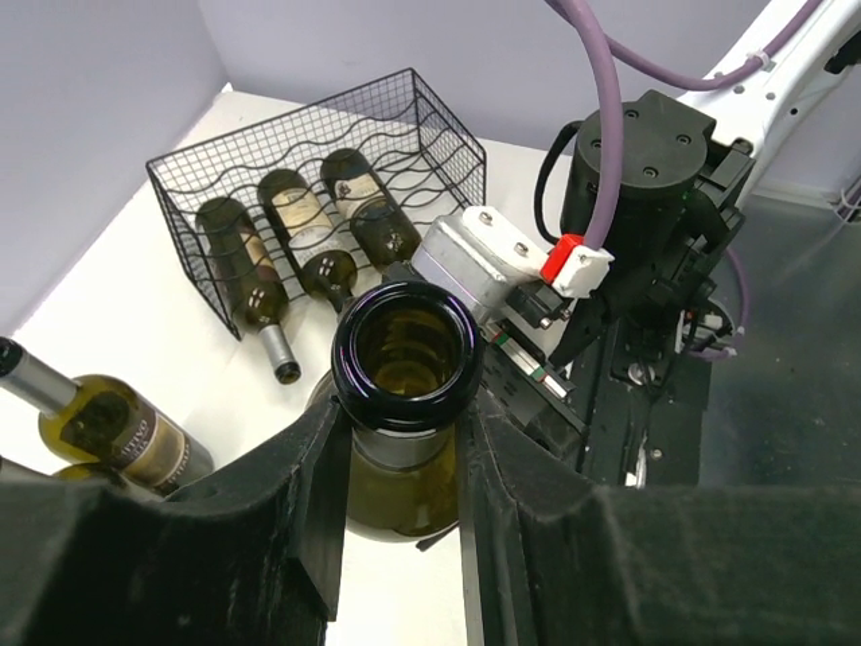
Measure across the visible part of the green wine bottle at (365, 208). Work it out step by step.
Physical size ≈ 6.3 cm
Endpoints: (348, 220), (389, 194)
Size in pixels = √((389 − 348)² + (220 − 194)²) = 49 px
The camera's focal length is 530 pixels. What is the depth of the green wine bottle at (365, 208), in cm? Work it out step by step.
Depth = focal length × physical size / size in pixels = 530 × 6.3 / 49 = 68.1 cm
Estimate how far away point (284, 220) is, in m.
0.667
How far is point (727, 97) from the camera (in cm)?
32.4
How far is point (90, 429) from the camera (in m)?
0.406
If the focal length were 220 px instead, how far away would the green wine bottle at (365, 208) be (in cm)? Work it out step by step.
Depth = focal length × physical size / size in pixels = 220 × 6.3 / 49 = 28.3 cm
